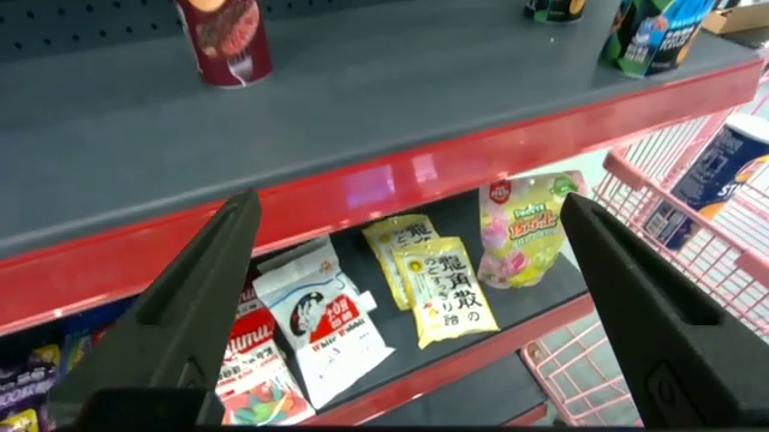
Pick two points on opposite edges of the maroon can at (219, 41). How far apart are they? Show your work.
True span ≈ 6.0 cm
Endpoints: (192, 46), (265, 33)
Span in the image = sqrt((265 - 192)^2 + (46 - 33)^2) = 74 px
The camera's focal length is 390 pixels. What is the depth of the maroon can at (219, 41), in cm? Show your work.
Depth = focal length * true span / span in the image = 390 * 6.0 / 74 = 31.6 cm
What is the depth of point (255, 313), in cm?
59.0
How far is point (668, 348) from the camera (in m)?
0.08
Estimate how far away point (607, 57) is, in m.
0.36
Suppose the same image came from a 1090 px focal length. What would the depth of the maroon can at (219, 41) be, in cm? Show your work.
Depth = focal length * true span / span in the image = 1090 * 6.0 / 74 = 88.4 cm
